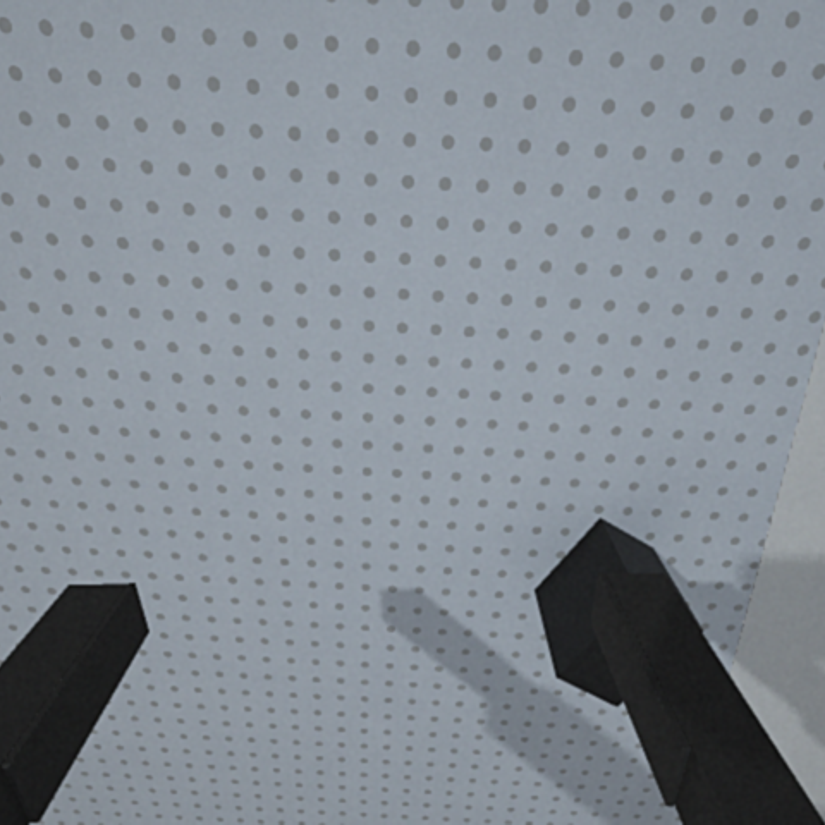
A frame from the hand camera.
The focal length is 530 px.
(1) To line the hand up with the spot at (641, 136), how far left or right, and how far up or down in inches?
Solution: Right 2.6in / up 3.6in
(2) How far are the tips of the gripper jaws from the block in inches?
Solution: 3.2in
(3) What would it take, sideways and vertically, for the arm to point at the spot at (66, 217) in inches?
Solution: Left 3.3in / up 2.9in
